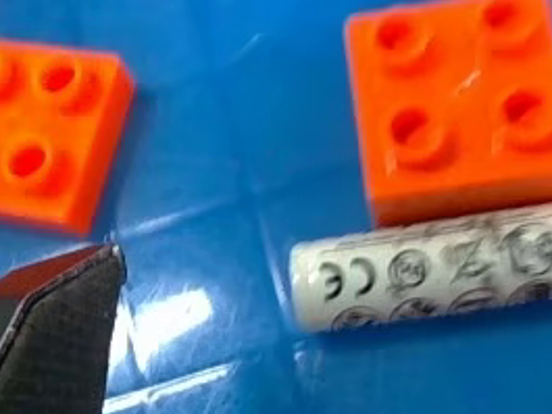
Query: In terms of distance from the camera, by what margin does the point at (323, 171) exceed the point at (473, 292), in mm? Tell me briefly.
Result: Around 21 millimeters, I think.
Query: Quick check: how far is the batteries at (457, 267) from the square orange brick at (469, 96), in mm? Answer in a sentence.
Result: I'd say 27 millimeters.
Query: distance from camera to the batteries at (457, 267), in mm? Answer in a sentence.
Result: The batteries at (457, 267) sit about 121 millimeters away.
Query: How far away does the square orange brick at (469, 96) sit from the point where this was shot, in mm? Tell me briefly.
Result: About 127 millimeters from the camera.
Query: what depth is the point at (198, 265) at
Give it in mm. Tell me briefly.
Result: 139 millimeters from the camera.
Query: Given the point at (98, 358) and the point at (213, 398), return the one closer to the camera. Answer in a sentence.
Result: It's the point at (98, 358).
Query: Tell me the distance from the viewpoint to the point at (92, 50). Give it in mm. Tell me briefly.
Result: Close to 160 millimeters.
